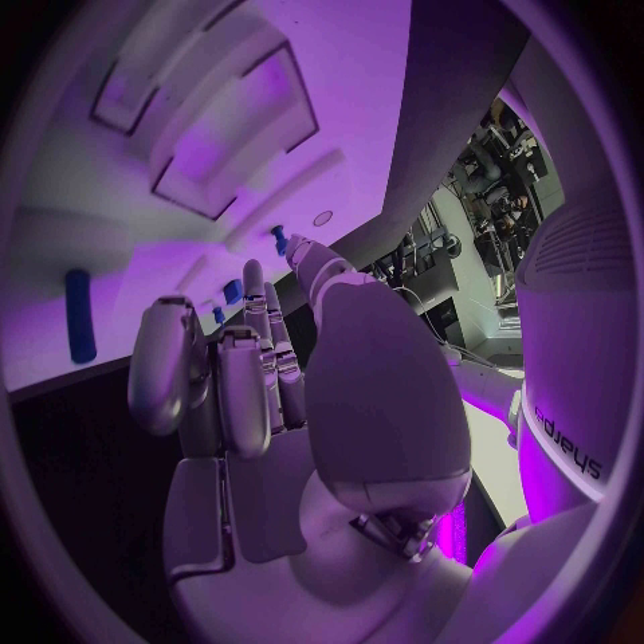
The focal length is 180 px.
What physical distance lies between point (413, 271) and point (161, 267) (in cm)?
162.2

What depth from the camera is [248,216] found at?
0.394ft

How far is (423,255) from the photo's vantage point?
53.05 inches

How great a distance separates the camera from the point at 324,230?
20.2 cm

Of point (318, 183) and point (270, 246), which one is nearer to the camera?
point (318, 183)

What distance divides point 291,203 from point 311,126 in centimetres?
7.0

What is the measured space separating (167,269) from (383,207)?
267 mm

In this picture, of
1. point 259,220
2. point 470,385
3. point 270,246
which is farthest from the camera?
point 470,385

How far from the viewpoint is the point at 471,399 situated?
13.63 inches

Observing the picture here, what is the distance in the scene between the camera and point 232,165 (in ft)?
0.204

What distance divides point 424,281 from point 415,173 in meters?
1.412

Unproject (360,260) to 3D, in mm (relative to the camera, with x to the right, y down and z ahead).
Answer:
(127, -145, 517)

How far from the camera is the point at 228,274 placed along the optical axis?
6.86 inches

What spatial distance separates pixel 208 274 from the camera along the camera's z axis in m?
0.154

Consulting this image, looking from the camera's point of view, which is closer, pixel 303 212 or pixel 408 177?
pixel 303 212

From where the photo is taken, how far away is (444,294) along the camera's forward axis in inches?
50.72

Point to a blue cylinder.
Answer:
[81, 315]

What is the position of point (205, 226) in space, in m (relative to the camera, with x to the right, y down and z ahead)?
(-0.076, -0.052, 0.103)
